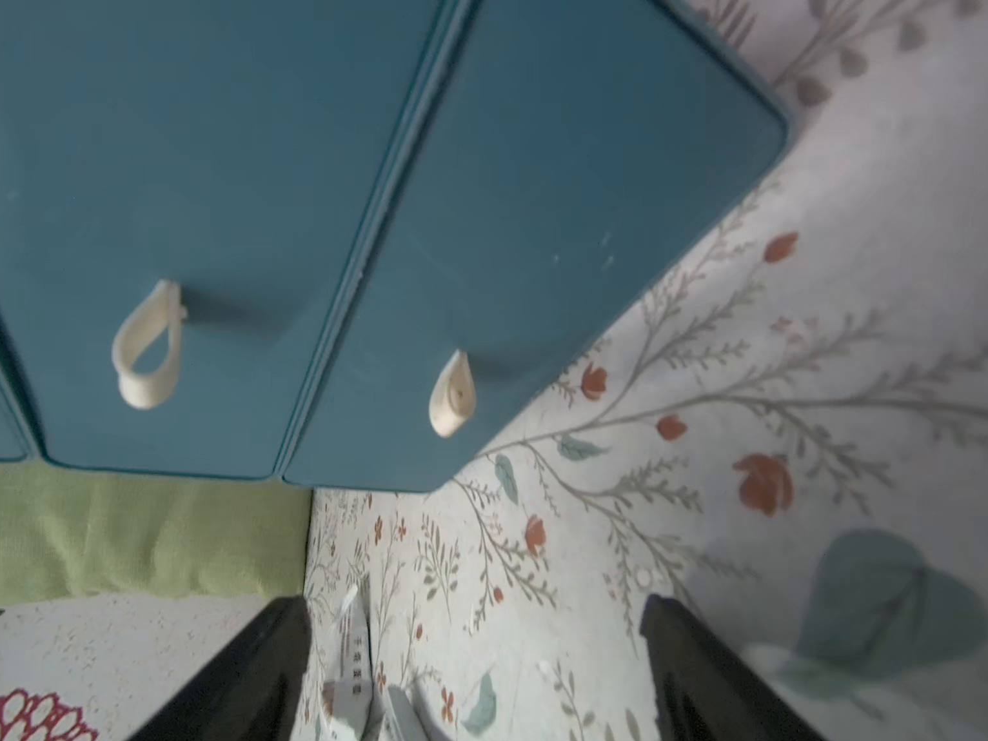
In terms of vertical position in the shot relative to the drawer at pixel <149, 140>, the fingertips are further down.
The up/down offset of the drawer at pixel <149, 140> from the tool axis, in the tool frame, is 3.5 in up.
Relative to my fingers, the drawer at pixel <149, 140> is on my left.
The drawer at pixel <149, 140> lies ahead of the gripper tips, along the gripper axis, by 0.8 in.
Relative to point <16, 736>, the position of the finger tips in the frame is higher.
